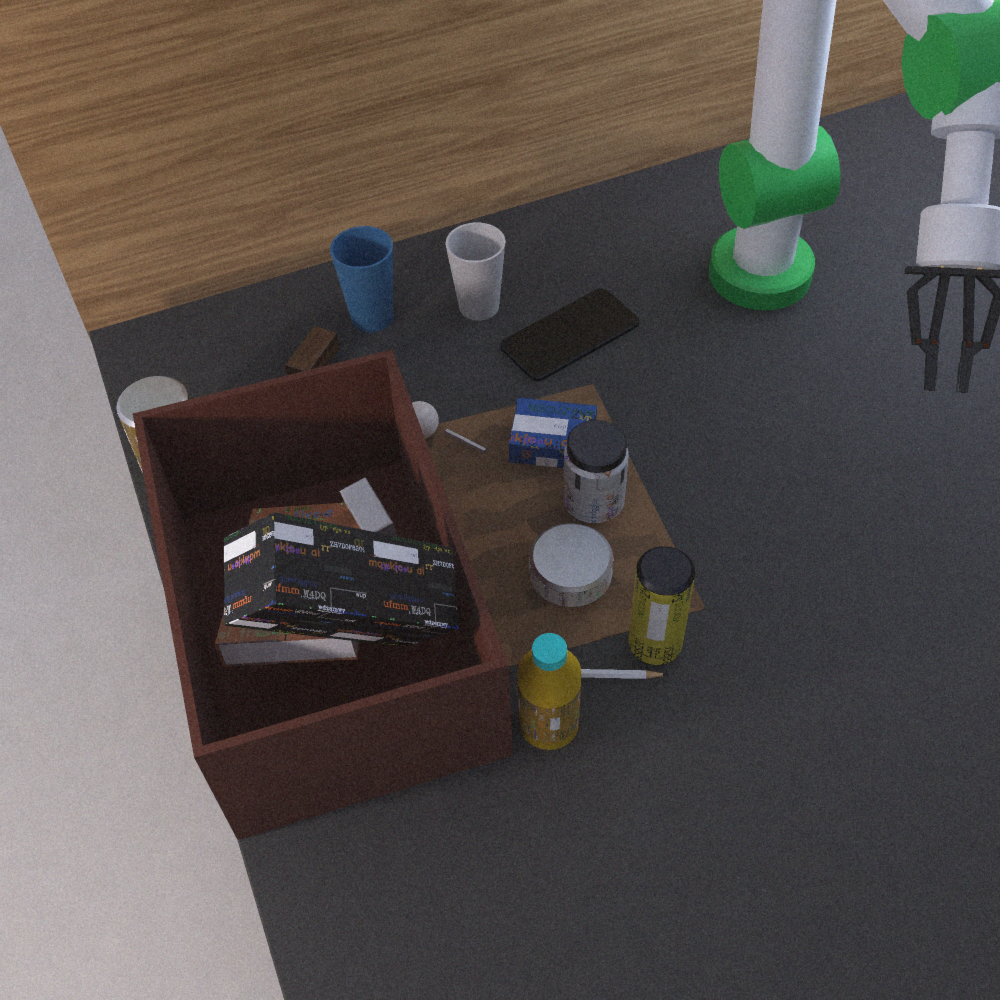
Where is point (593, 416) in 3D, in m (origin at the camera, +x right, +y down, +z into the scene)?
(0.103, -0.092, 1.337)

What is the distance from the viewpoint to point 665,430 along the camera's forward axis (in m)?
1.37

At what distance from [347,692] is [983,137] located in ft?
2.62

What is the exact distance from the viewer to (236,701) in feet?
3.84

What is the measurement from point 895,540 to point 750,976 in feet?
1.59

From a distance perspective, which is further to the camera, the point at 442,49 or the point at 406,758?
the point at 442,49

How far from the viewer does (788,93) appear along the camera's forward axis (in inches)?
50.27

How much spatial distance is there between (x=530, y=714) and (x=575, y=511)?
0.873ft

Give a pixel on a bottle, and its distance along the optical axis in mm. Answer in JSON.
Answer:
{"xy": [549, 693], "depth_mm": 1054}

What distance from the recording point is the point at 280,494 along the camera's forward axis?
4.334 feet

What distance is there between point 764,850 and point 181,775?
103.1 cm

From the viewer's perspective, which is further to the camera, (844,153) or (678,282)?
(844,153)

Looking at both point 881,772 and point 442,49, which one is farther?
point 442,49

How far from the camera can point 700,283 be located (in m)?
1.51

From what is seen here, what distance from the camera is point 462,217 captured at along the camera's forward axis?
173.4 centimetres

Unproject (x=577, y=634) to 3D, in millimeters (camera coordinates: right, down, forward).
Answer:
(77, 134, 1207)

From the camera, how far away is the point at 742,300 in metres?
1.47

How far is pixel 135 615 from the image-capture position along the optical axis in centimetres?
198.4
